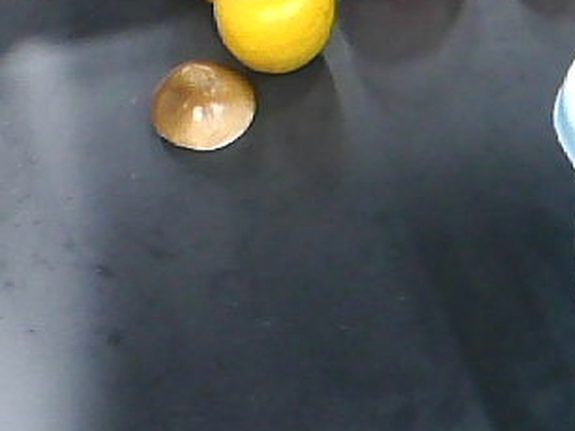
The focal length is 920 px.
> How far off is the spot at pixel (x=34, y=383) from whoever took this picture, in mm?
527
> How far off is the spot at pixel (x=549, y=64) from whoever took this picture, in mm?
620
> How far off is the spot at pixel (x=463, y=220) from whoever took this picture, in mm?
554
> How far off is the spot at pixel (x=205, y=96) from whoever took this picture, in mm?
615
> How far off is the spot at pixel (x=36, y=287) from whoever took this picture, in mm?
567
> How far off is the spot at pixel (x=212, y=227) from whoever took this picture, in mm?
576
